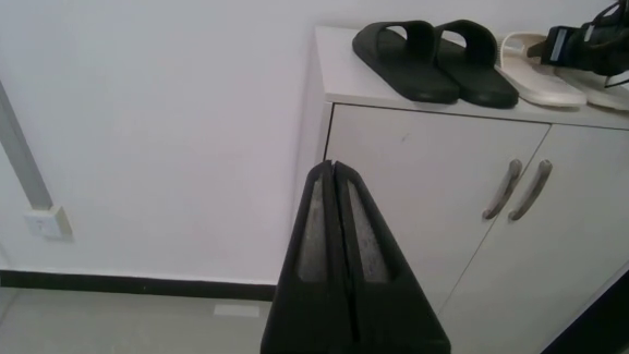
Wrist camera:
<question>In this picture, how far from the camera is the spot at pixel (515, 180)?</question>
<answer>Approx. 451 mm</answer>
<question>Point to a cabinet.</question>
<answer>(425, 195)</answer>
